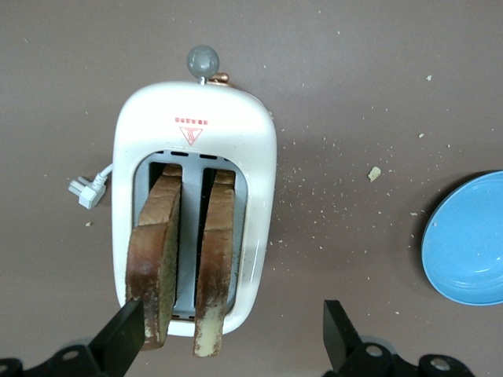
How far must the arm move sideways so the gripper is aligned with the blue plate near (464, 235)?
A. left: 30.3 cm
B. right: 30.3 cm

B

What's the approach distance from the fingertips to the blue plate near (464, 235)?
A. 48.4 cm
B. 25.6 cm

B

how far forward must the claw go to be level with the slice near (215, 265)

1.1 cm.

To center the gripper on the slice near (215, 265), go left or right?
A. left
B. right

A

